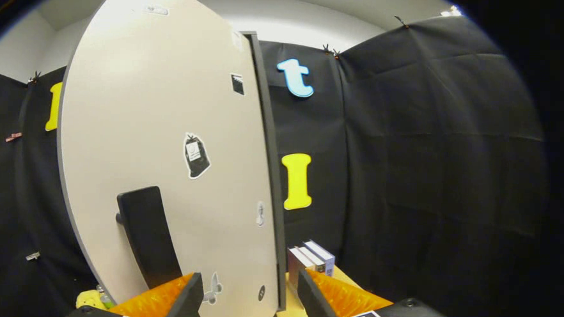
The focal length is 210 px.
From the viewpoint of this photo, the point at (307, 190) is 97.9 centimeters away.
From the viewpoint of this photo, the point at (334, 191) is 104.2 centimeters away.
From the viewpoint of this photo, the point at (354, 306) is 8.1 centimeters away.
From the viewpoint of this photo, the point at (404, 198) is 81.5 centimeters away.
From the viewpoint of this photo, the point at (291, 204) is 94.3 centimeters away.
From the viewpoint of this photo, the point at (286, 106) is 96.5 centimeters away.
